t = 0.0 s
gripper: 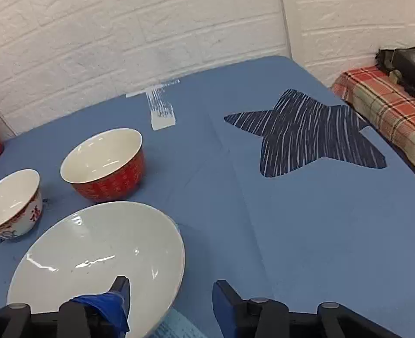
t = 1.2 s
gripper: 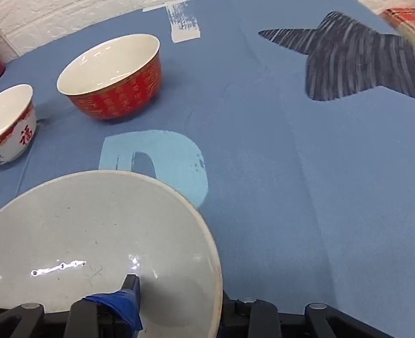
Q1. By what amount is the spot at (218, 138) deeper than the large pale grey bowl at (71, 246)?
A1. 10.9 centimeters

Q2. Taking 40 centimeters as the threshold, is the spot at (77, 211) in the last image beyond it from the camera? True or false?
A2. false

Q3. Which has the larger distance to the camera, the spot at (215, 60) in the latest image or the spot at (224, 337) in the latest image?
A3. the spot at (215, 60) in the latest image

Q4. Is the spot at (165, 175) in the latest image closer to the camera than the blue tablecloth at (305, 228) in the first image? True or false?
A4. true

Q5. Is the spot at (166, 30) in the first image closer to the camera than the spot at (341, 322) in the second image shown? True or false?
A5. false

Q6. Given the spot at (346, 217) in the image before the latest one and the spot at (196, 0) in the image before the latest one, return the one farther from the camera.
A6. the spot at (196, 0) in the image before the latest one

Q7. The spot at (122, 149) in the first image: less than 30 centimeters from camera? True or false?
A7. false

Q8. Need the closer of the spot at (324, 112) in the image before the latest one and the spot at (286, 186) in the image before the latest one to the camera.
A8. the spot at (286, 186) in the image before the latest one

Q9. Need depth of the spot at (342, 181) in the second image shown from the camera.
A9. 21.6 centimeters

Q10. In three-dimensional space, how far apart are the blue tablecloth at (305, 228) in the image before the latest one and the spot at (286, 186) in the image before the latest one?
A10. 6.4 centimeters

